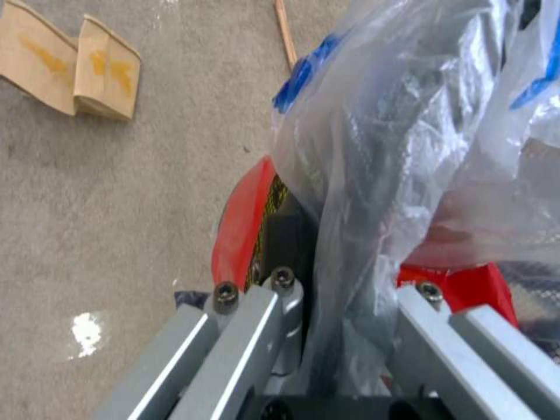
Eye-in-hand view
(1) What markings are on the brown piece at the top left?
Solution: Yellow-orange smears
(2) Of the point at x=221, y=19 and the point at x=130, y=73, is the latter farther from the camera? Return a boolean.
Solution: false
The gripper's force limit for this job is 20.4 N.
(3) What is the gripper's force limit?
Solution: The gripper's force limit is 20.4 N.
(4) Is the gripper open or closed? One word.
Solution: Open
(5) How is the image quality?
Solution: The image is slightly soft, with bright glare in a few spots.
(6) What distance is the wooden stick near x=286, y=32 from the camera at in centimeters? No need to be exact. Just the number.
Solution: 56
